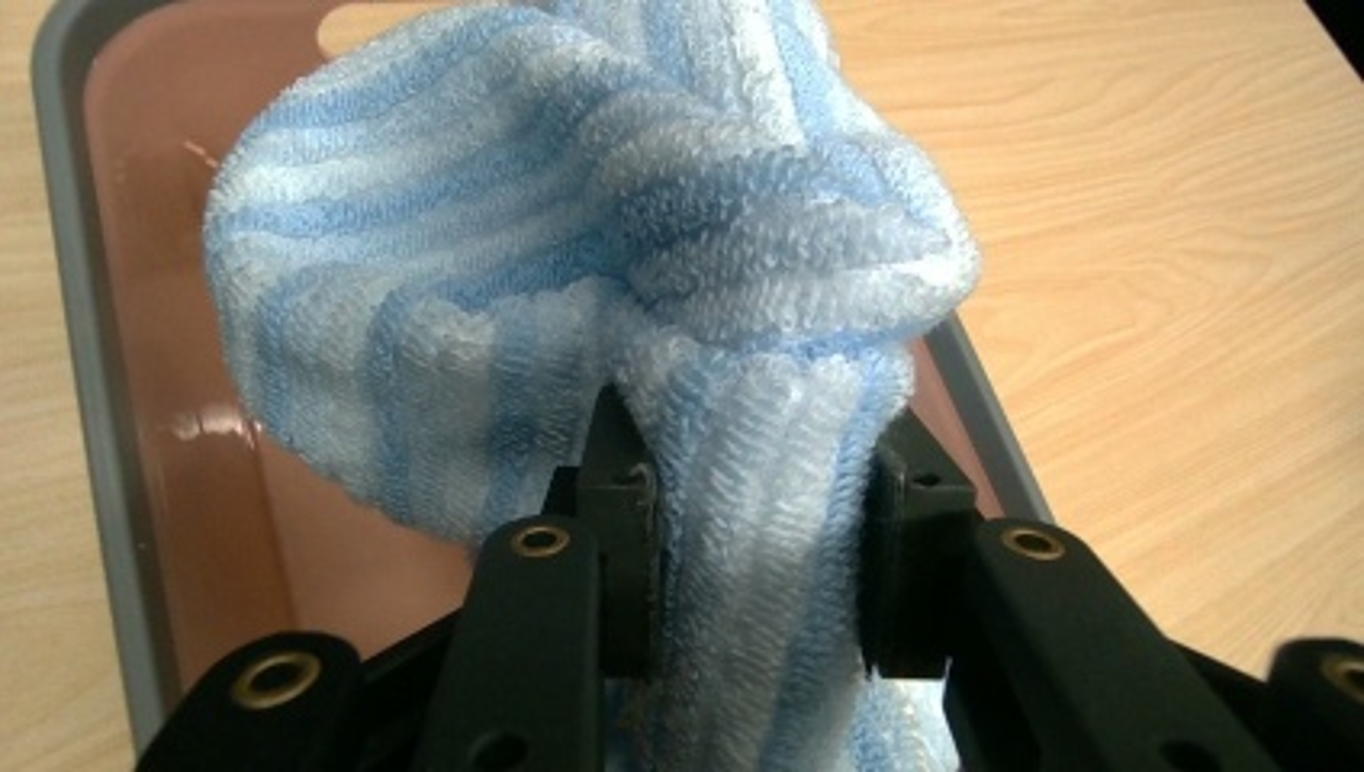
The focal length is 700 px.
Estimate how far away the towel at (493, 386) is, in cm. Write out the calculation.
True size ≈ 9.2 cm
Endpoints: (239, 386), (912, 386)
Size in the image = 912 - 239 = 673 px
Distance = focal length * true size / size in the image = 700 * 9.2 / 673 = 9.6 cm
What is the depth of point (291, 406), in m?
0.099
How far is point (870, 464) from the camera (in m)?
0.081
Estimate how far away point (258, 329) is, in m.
0.095
